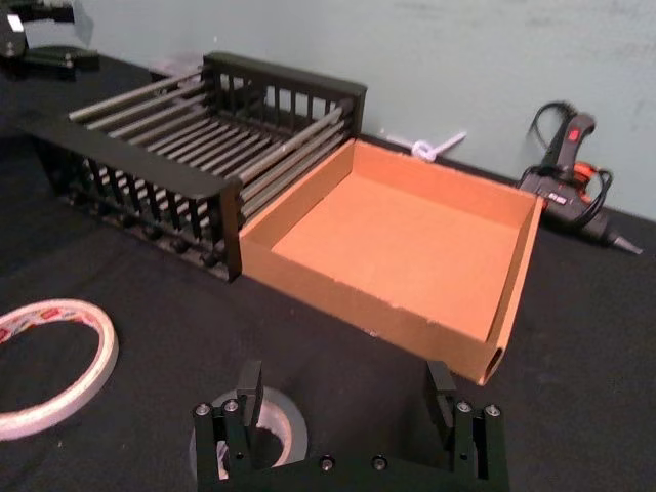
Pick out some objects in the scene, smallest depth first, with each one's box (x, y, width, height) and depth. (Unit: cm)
- white tape roll: [0, 299, 118, 142], 22.3 cm
- gray tape roll: [190, 386, 119, 94], 22.4 cm
- black roller rack: [16, 52, 350, 228], 28.4 cm
- orange cardboard box: [240, 140, 301, 244], 35.4 cm
- white plastic part: [386, 131, 81, 31], 50.4 cm
- white plastic part: [149, 52, 54, 30], 57.4 cm

